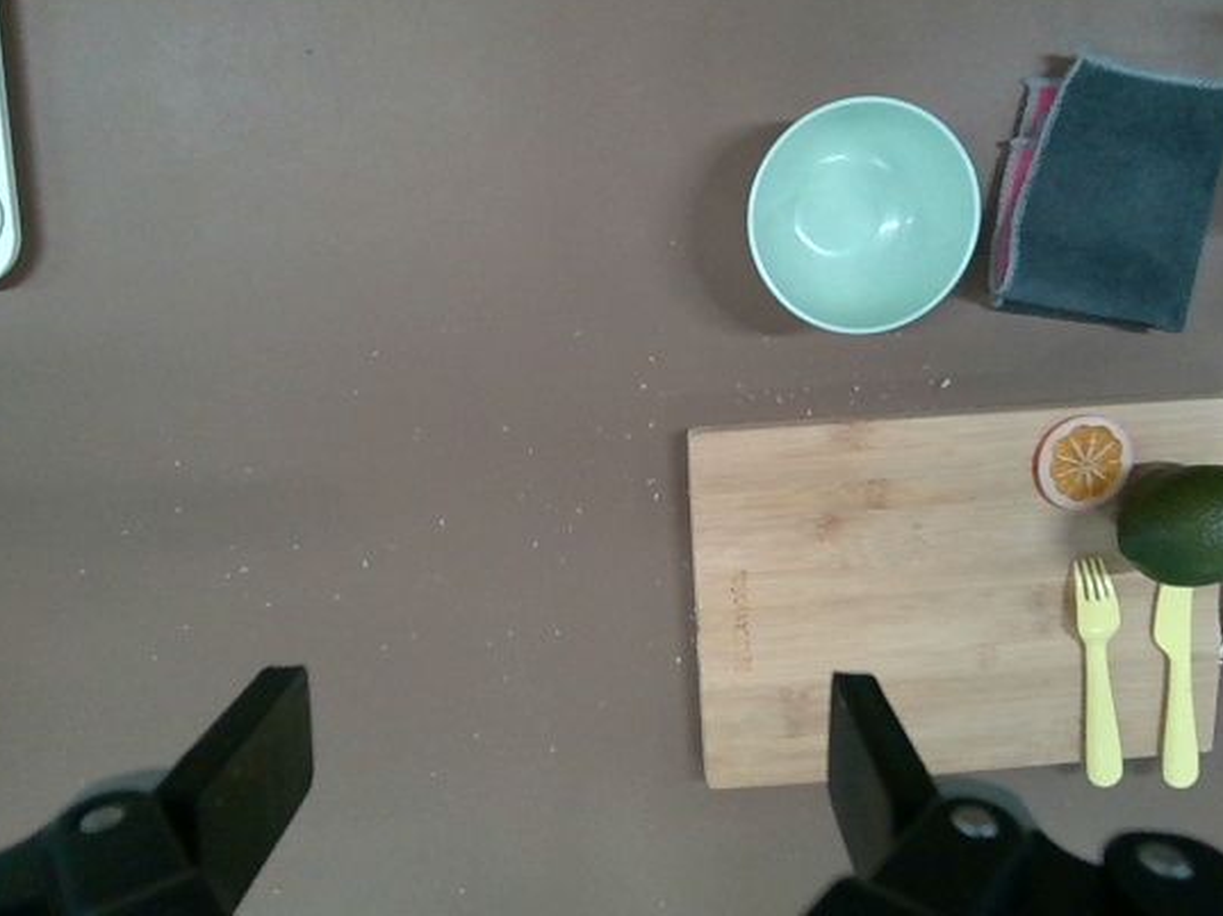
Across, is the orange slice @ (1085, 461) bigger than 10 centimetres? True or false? false
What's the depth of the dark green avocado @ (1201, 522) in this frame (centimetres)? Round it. 47 centimetres
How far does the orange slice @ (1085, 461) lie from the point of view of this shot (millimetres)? 515 millimetres
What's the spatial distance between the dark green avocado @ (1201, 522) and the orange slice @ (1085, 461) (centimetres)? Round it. 7 centimetres
